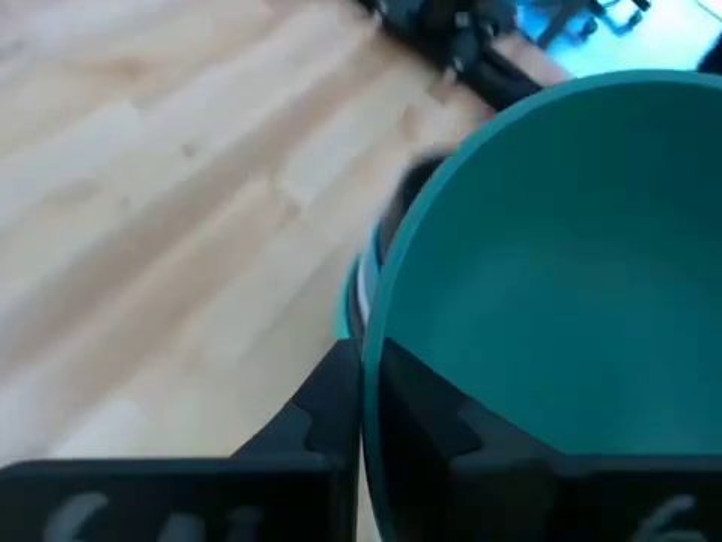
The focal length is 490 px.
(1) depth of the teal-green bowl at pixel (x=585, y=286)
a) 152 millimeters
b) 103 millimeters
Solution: a
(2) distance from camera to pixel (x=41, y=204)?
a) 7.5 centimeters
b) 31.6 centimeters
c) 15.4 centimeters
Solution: b
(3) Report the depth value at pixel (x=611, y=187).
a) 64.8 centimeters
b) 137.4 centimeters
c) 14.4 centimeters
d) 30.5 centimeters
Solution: c
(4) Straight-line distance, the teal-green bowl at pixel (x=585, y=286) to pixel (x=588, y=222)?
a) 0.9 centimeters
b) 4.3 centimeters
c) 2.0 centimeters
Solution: c
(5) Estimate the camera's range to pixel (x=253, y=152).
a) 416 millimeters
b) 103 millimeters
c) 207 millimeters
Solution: a
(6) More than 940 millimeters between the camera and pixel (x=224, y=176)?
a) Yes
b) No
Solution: b
